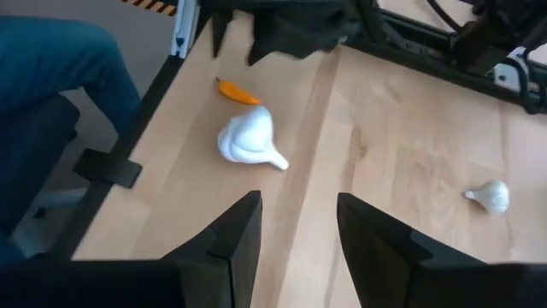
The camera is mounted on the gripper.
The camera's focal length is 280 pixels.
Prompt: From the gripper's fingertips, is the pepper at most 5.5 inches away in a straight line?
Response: No.

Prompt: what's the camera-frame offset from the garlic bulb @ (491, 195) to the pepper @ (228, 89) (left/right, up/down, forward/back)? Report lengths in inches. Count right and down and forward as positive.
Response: (-11.3, -4.7, 0.9)

